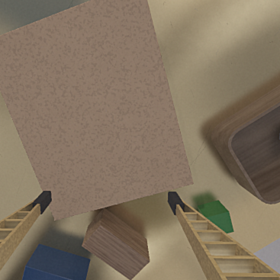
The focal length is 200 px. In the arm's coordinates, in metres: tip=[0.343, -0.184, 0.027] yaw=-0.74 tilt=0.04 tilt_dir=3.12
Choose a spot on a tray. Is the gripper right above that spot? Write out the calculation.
Tray: at (265, 142)
Going straight down, the gripper lands at: (116, 159)
Error right in the picture ≈ 0.202 m
Error up in the picture ≈ 0.015 m
Picture right, in the arm's axes = (cos(yaw), sin(yaw)) = (cos(-0.74), sin(-0.74)) = (0.738, -0.674)
Picture up, in the arm's axes = (-sin(yaw), cos(yaw)) = (0.674, 0.738)
Move = error right × picture right + error up × picture up = 0.202 × (0.738, -0.674) + 0.015 × (0.674, 0.738) = (0.159, -0.125) m
Goal = tip + move = (0.343, -0.184) + (0.159, -0.125) = (0.502, -0.309) m
Length of the move = √(0.159² + (-0.125)²) = 0.202 m
Lined up (within 0.02 m)? 0.202 ≥ 0.02, so no
